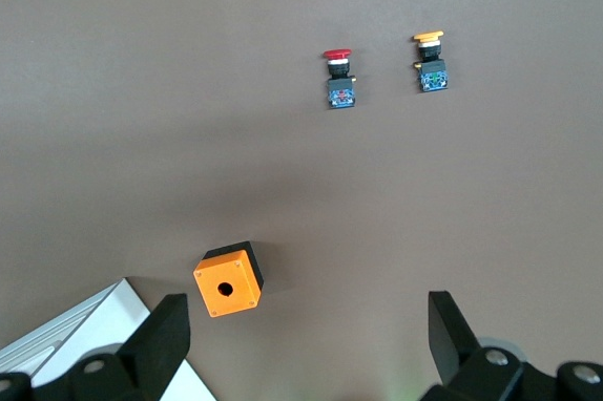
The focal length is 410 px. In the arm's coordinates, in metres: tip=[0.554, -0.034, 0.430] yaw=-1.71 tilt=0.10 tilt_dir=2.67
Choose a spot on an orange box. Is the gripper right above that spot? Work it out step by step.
Orange box: pixel (229, 278)
Where the gripper would land: (334, 131)
Offset right in the image ≈ -0.149 m
Offset up in the image ≈ -0.201 m
Image right, in the arm's axes = (cos(yaw), sin(yaw)) = (cos(-1.71), sin(-1.71)) = (-0.139, -0.990)
Image up, in the arm's axes = (-sin(yaw), cos(yaw)) = (0.990, -0.139)
Move = offset right × image right + offset up × image up = -0.149 × (-0.139, -0.990) + (-0.201) × (0.990, -0.139) = (-0.178, 0.175) m
Goal = tip + move = (0.554, -0.034) + (-0.178, 0.175) = (0.376, 0.141) m
Length of the move = √((-0.178)² + 0.175²) = 0.250 m
Lined up (within 0.02 m)? 0.250 ≥ 0.02, so no
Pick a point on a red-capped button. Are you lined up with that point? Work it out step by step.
Red-capped button: pixel (340, 53)
Where the gripper would land: (334, 131)
Offset right in the image ≈ 0.010 m
Offset up in the image ≈ 0.109 m
Image right, in the arm's axes = (cos(yaw), sin(yaw)) = (cos(-1.71), sin(-1.71)) = (-0.139, -0.990)
Image up, in the arm's axes = (-sin(yaw), cos(yaw)) = (0.990, -0.139)
Move = offset right × image right + offset up × image up = 0.010 × (-0.139, -0.990) + 0.109 × (0.990, -0.139) = (0.107, -0.025) m
Goal = tip + move = (0.554, -0.034) + (0.107, -0.025) = (0.661, -0.059) m
Length of the move = √(0.107² + (-0.025)²) = 0.110 m
Lined up (within 0.02 m)? 0.110 ≥ 0.02, so no
